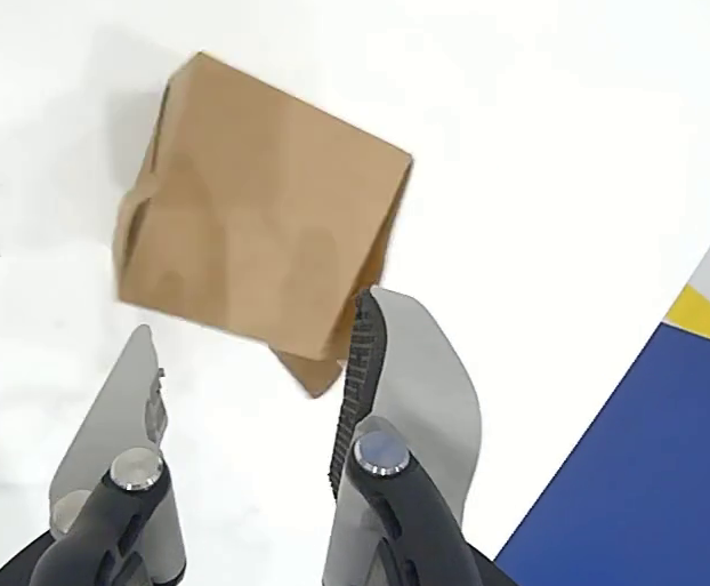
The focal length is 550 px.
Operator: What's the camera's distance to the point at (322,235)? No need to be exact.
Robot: 188 mm
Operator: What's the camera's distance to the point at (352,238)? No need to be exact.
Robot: 193 mm
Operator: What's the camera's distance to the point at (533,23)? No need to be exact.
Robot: 292 mm
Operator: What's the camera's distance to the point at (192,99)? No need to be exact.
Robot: 159 mm
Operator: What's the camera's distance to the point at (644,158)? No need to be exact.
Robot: 348 mm
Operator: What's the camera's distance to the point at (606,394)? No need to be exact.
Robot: 399 mm
